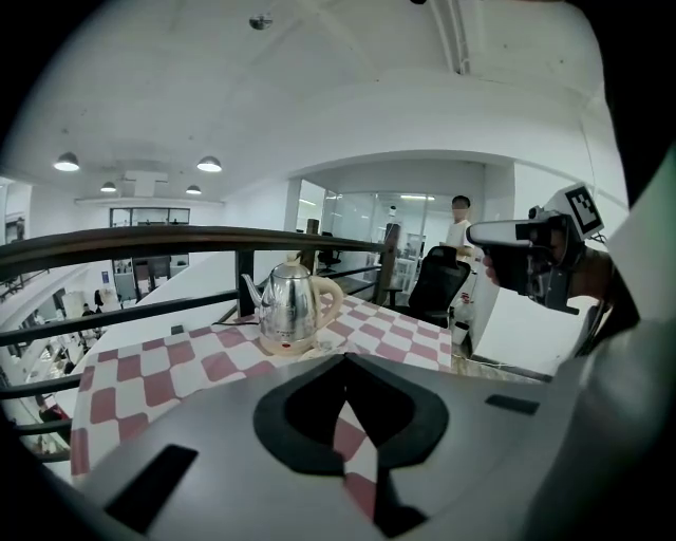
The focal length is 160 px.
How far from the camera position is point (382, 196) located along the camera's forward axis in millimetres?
3689

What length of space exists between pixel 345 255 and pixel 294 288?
381.3cm

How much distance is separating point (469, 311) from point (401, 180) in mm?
2848

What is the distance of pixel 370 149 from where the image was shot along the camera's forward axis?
170.5 cm

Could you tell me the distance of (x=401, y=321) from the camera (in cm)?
60.5

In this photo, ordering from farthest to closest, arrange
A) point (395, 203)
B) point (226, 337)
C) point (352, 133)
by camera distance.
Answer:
point (395, 203), point (352, 133), point (226, 337)

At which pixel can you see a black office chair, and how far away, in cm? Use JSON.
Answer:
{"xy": [436, 288], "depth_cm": 129.3}

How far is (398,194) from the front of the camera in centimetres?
342.4

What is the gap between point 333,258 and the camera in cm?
401.4

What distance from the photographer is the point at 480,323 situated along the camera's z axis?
1440 millimetres

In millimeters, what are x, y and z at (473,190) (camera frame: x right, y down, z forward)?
(2624, -1621, 2382)

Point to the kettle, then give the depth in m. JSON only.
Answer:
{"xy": [292, 305], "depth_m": 0.347}

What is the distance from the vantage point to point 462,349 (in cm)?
153.0

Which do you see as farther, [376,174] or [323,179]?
[323,179]

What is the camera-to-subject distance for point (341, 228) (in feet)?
14.409

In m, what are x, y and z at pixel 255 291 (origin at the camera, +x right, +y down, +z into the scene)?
(-0.211, 0.045, 0.367)

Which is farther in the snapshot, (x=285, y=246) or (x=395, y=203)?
(x=395, y=203)

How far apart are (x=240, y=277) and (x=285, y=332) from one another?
319 mm

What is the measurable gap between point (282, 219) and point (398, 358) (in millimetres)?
3430
